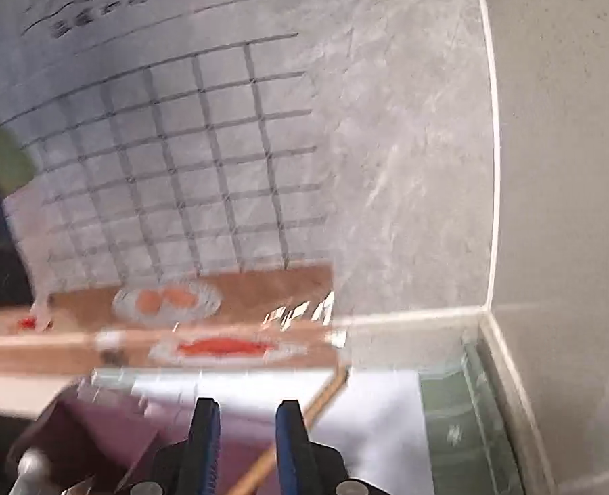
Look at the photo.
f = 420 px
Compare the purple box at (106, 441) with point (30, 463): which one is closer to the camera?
point (30, 463)
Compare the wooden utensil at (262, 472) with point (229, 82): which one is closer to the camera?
wooden utensil at (262, 472)
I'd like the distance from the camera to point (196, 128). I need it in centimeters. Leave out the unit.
31.8
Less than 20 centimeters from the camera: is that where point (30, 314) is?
no
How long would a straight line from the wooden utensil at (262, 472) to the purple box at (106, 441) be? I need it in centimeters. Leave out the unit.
14.2
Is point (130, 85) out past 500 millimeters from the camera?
no
